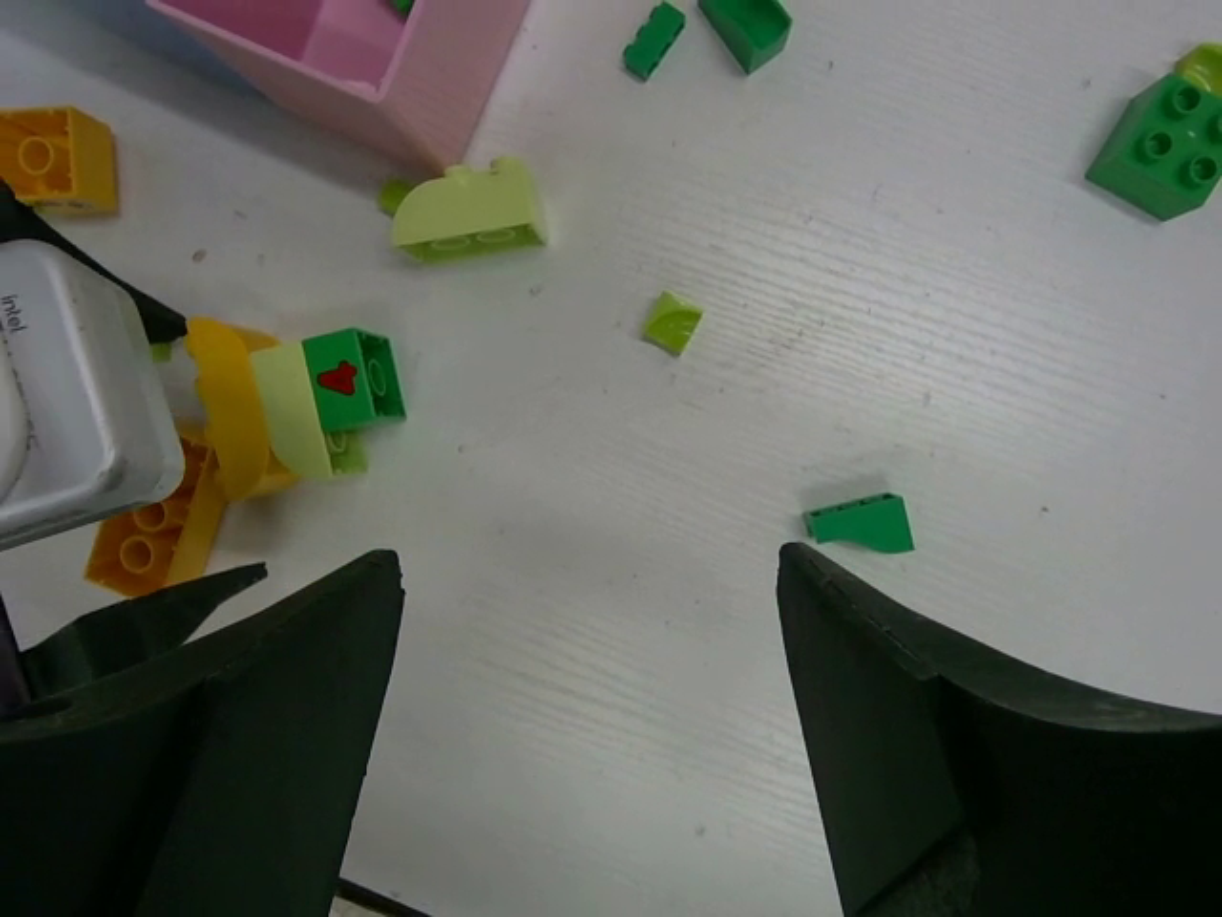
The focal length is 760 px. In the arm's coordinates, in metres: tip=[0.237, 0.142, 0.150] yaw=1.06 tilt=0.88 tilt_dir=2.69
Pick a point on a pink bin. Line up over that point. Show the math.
Pink bin: at (401, 85)
Where the gripper would land: (627, 516)
Gap right in the image ≈ -0.057 m
Gap up in the image ≈ 0.124 m
Image right, in the arm's axes = (cos(yaw), sin(yaw)) = (cos(1.06), sin(1.06)) = (0.489, 0.872)
Image up, in the arm's axes = (-sin(yaw), cos(yaw)) = (-0.872, 0.489)
Move = gap right · image right + gap up · image up = -0.057 · (0.489, 0.872) + 0.124 · (-0.872, 0.489) = (-0.136, 0.011) m
Goal = tip + move = (0.237, 0.142) + (-0.136, 0.011) = (0.101, 0.153) m
Distance to move = √((-0.136)² + 0.011²) = 0.136 m
Already lined up (within 0.02 m)? 0.136 ≥ 0.02, so no
